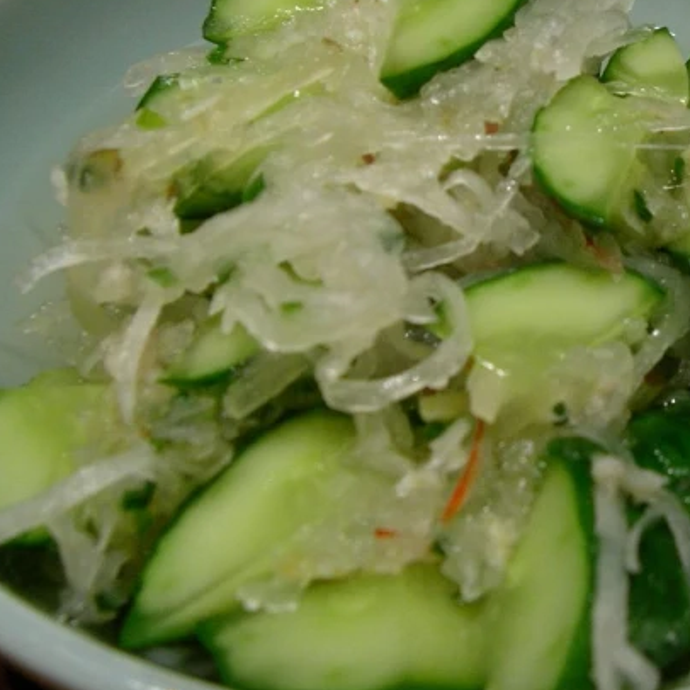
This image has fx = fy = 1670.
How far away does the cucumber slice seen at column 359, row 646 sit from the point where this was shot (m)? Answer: It's about 0.164 metres away.
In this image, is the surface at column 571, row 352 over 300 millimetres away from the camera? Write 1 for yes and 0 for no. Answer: 0
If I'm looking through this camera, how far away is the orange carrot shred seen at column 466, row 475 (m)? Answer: It's 0.178 metres away.
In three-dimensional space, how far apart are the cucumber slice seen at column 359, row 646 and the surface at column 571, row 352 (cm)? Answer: About 4.0 centimetres.
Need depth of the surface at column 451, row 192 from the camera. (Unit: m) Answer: The depth is 0.197 metres.
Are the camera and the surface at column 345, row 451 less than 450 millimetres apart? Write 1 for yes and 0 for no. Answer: 1
